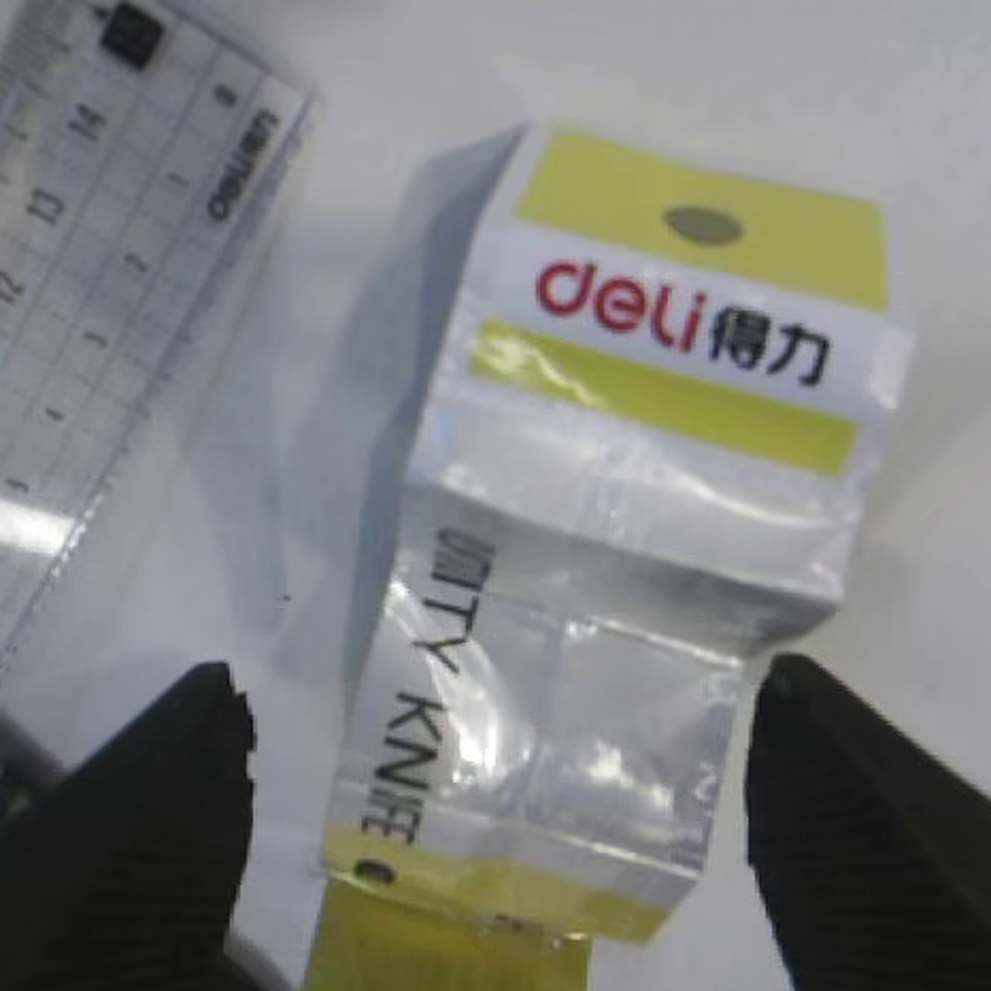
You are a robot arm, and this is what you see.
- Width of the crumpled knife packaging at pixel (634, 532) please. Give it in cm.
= 3.9
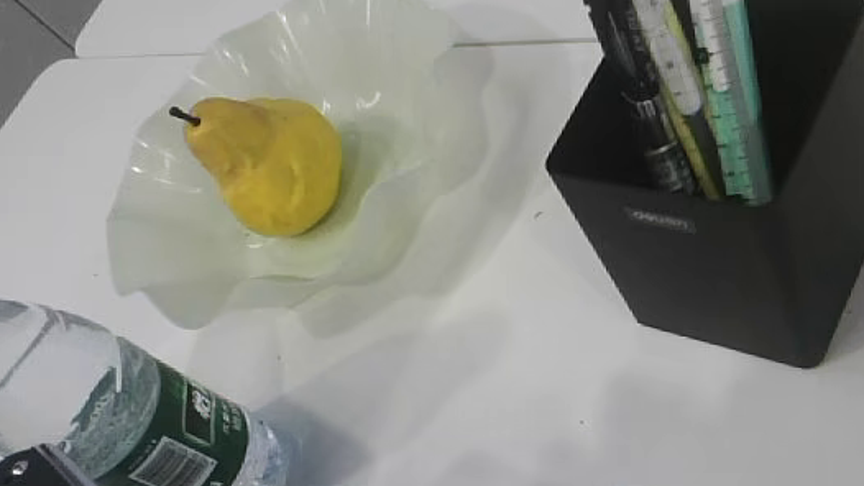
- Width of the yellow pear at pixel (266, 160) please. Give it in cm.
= 7.1
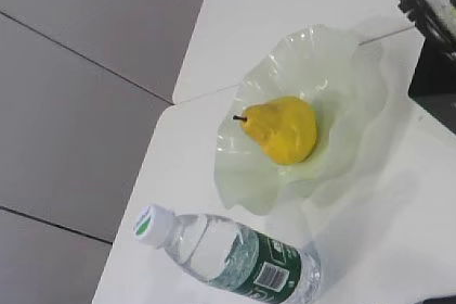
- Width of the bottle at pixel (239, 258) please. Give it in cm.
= 5.9
